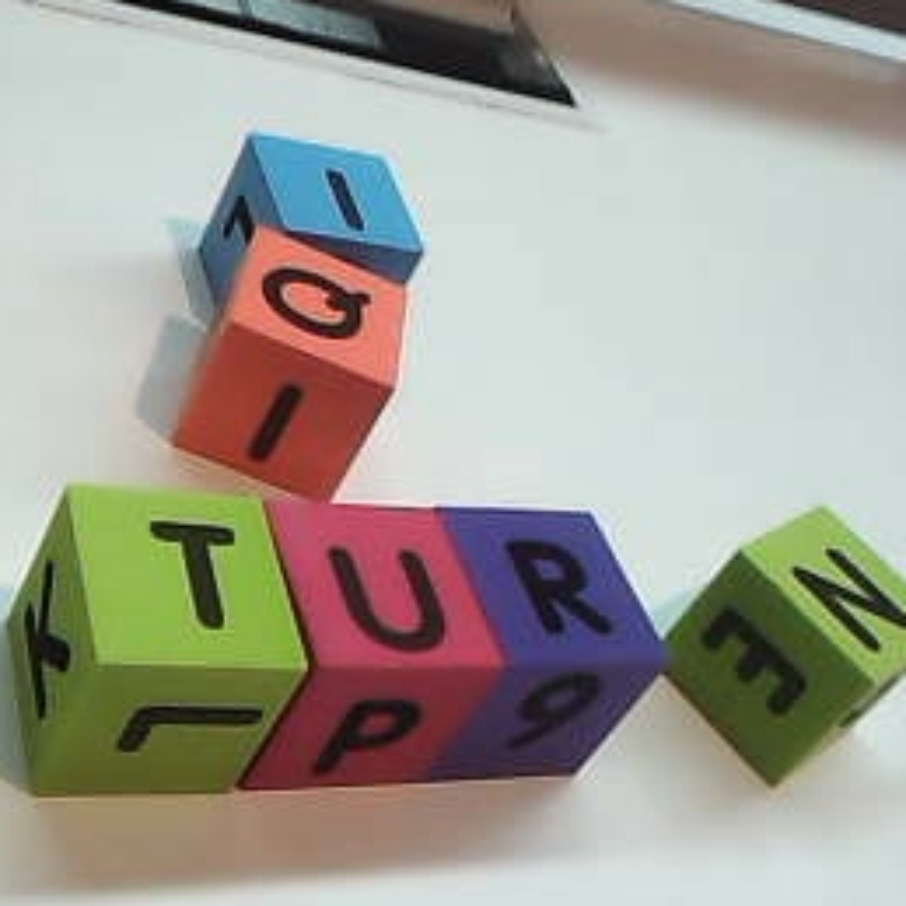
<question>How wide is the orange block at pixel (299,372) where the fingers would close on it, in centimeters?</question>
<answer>Roughly 5.1 cm.</answer>
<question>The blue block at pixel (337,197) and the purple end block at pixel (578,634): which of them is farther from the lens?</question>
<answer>I think the blue block.</answer>
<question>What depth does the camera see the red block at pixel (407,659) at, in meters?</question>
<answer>Approximately 0.366 m.</answer>
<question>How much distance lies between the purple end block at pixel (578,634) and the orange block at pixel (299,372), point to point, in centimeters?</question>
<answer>Roughly 10.7 cm in a straight line.</answer>
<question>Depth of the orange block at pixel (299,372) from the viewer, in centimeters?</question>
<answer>About 44.4 cm.</answer>
